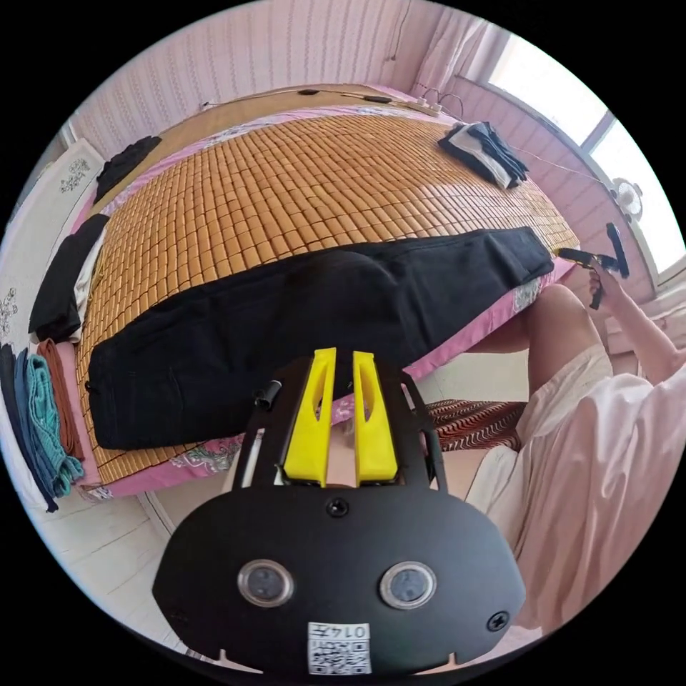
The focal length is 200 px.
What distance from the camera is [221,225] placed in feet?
1.01

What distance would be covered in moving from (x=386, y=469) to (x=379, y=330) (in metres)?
0.23

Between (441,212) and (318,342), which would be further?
(441,212)

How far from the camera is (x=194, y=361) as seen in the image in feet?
0.80

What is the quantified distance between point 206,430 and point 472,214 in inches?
27.51

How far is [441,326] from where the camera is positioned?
0.999 ft

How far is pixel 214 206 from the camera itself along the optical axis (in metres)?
0.32

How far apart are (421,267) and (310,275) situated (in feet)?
0.61

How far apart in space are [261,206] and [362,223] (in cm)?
21.0

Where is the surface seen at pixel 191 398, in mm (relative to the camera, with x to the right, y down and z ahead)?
(-221, 70, 236)

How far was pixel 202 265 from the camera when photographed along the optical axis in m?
0.28

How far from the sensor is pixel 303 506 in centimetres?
4.6

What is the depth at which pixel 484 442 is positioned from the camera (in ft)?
1.07

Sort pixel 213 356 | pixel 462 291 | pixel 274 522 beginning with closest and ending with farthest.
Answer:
1. pixel 274 522
2. pixel 213 356
3. pixel 462 291

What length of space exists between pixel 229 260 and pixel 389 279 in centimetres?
26.9

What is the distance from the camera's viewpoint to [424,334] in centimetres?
29.9

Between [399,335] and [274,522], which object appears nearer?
[274,522]

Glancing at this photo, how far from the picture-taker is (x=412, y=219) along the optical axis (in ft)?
1.14

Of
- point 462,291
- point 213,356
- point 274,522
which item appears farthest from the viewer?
point 462,291

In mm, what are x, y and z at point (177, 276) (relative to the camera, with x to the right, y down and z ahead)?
(-306, -132, 277)

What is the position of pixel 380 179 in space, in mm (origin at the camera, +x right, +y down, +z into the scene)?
(84, -403, 373)

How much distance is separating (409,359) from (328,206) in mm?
324

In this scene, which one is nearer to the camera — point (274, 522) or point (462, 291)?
point (274, 522)
